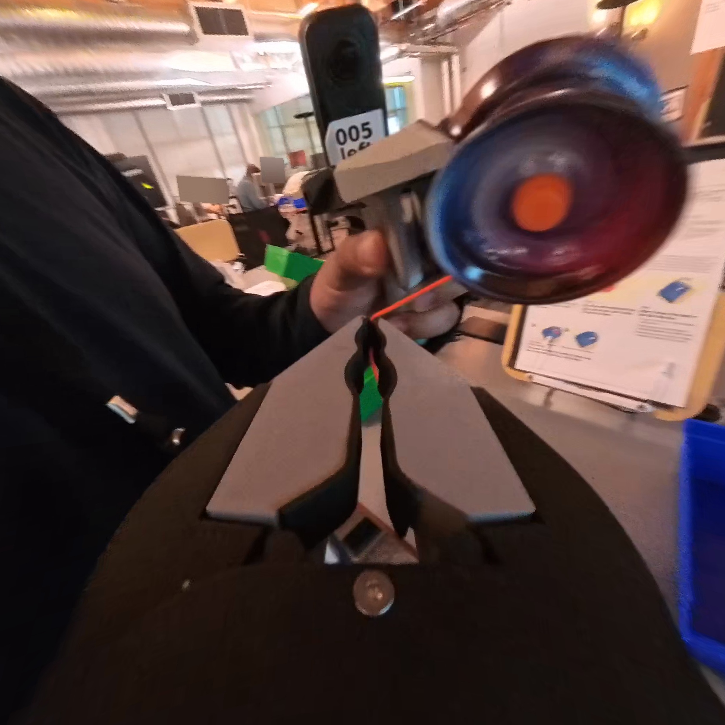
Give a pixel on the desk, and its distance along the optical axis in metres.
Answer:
(585, 454), 0.605 metres

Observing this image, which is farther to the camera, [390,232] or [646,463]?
[646,463]

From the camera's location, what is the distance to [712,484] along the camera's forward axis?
51.7 cm

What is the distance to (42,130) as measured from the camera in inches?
10.19

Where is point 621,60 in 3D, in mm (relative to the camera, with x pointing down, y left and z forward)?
(-66, -57, 72)

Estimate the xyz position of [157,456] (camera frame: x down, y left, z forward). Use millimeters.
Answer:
(64, 141, 248)

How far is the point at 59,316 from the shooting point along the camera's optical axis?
213 mm

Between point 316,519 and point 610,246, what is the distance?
0.094 meters

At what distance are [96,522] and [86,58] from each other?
5712 millimetres

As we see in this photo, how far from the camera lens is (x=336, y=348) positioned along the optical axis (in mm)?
112

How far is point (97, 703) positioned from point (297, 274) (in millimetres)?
1378

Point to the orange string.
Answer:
(411, 296)

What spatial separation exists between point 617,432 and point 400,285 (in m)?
0.676

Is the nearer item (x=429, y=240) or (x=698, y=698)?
(x=698, y=698)

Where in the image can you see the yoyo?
(553, 203)

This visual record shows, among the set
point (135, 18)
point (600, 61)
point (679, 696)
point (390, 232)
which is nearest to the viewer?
point (679, 696)

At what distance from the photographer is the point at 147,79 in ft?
15.252

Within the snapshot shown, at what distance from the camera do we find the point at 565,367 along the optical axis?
690 millimetres

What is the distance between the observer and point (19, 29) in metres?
3.117

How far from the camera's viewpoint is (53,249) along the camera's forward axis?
0.717 feet
